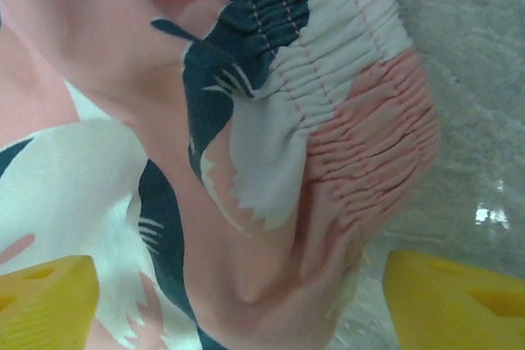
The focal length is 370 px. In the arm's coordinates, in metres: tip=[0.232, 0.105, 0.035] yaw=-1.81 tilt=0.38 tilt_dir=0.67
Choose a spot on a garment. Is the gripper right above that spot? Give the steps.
Garment: at (120, 126)
Where the gripper would land: (241, 271)
Gap right in the image ≈ -0.039 m
Gap up in the image ≈ 0.035 m
Image right, in the arm's axes = (cos(yaw), sin(yaw)) = (cos(-1.81), sin(-1.81)) = (-0.237, -0.972)
Image up, in the arm's axes = (-sin(yaw), cos(yaw)) = (0.972, -0.237)
Move = gap right * image right + gap up * image up = -0.039 * (-0.237, -0.972) + 0.035 * (0.972, -0.237) = (0.043, 0.030) m
Target = tip + move = (0.232, 0.105) + (0.043, 0.030) = (0.275, 0.135) m
Length of the move = sqrt(0.043^2 + 0.030^2) = 0.052 m
Lined up (within 0.02 m)? 0.052 >= 0.02, so no
